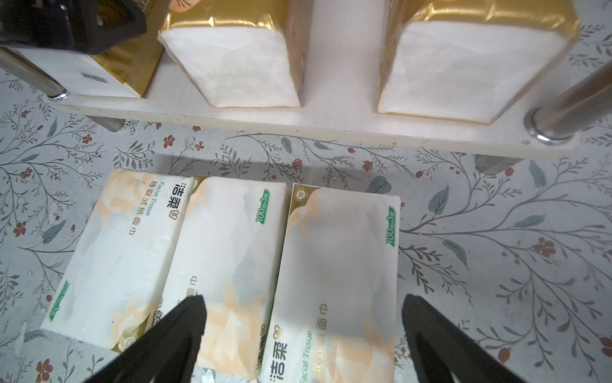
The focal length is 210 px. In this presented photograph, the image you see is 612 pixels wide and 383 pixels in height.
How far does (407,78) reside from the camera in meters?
0.138

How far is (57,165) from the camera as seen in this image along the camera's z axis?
0.293m

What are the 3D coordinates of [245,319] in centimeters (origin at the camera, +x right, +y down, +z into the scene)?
(-4.1, 8.8, 15.3)

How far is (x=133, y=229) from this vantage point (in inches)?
7.28

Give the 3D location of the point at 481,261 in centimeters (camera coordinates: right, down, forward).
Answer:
(16.2, 6.2, 19.5)

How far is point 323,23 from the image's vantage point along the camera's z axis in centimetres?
21.7

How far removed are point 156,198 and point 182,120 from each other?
7.4 centimetres

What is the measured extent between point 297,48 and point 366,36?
3.41 inches

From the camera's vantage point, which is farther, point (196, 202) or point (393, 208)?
point (196, 202)

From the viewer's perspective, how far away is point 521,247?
0.636 feet

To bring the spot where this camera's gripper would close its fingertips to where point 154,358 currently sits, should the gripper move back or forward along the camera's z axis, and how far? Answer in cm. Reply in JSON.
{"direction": "back", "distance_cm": 2.9}

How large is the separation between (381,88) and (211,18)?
4.59 inches

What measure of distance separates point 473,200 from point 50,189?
0.510m

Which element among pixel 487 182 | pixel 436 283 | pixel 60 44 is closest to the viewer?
pixel 60 44

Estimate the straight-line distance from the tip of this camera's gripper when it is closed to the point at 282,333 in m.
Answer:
0.068

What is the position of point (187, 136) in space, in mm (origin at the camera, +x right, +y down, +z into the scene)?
(-151, -63, 280)

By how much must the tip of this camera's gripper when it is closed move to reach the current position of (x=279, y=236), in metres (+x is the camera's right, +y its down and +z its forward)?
(-0.020, -0.015, 0.076)

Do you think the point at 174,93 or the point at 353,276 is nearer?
the point at 353,276

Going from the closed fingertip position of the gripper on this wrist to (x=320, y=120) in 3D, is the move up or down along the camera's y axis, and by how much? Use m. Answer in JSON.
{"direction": "up", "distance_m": 0.104}

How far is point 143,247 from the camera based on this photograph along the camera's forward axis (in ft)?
0.589

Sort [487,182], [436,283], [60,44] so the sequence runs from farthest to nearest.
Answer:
1. [487,182]
2. [436,283]
3. [60,44]

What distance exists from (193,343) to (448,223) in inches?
8.80

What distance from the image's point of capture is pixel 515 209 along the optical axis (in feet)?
0.669

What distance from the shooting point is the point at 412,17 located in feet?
0.353

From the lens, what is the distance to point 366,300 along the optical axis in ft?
0.475

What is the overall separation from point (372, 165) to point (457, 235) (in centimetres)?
10.1

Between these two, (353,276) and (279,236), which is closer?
(353,276)
